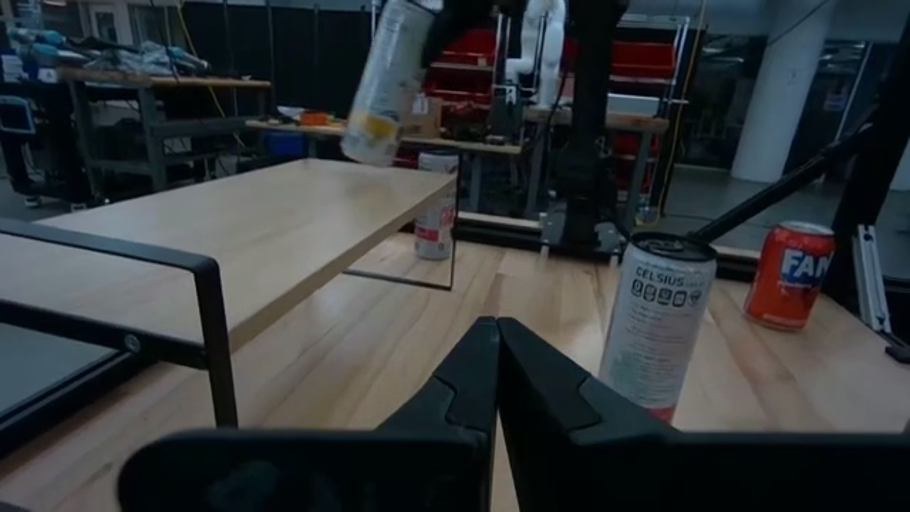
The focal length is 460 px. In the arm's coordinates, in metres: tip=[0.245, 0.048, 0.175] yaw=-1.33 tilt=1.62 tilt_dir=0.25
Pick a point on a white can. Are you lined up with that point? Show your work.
White can: at (387, 78)
Going straight down, the gripper lands: below the image
Error right in the image ≈ -0.085 m
Error up in the image ≈ 0.367 m
Image right, in the arm's axes = (cos(yaw), sin(yaw)) = (cos(-1.33), sin(-1.33)) = (0.238, -0.971)
Image up, in the arm's axes = (-sin(yaw), cos(yaw)) = (0.971, 0.238)
Move = error right × image right + error up × image up = -0.085 × (0.238, -0.971) + 0.367 × (0.971, 0.238) = (0.336, 0.170) m
New position = tip + move = (0.245, 0.048) + (0.336, 0.170) = (0.581, 0.218) m
Distance to move = √(0.336² + 0.170²) = 0.377 m
Lined up (within 0.02 m)? 0.377 ≥ 0.02, so no
